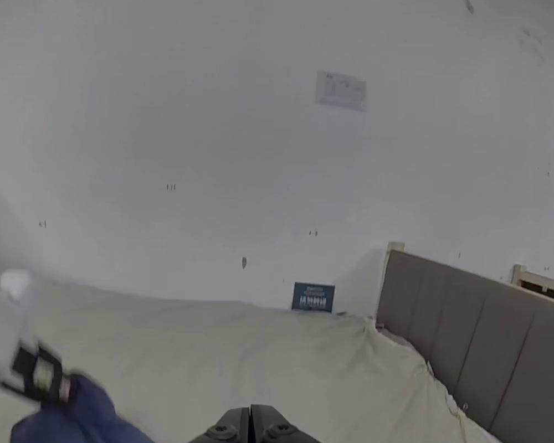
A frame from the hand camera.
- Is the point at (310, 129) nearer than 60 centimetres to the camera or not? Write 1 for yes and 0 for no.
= 0
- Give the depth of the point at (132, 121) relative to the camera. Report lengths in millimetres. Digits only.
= 1246
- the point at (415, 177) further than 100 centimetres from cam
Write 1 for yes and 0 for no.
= 1
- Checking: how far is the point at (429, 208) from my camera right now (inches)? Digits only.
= 53.1
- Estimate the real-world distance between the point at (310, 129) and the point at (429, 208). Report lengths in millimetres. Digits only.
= 636
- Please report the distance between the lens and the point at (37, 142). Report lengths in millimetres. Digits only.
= 1210
